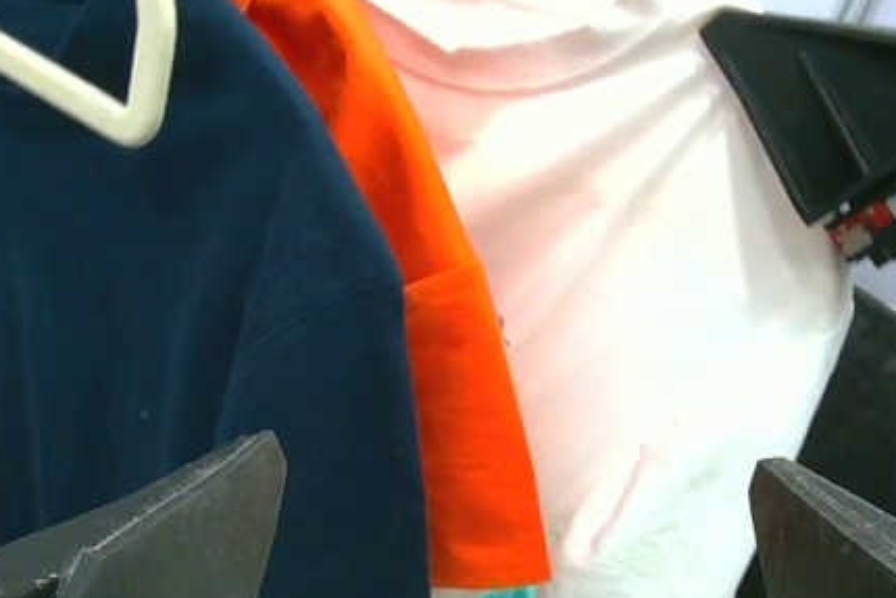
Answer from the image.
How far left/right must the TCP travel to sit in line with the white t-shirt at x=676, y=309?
About 5.7 cm to the right.

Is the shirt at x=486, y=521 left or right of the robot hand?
It's left for the shirt at x=486, y=521.

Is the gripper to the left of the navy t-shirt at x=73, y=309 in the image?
No.

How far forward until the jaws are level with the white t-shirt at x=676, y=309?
Looks like 13.4 cm.

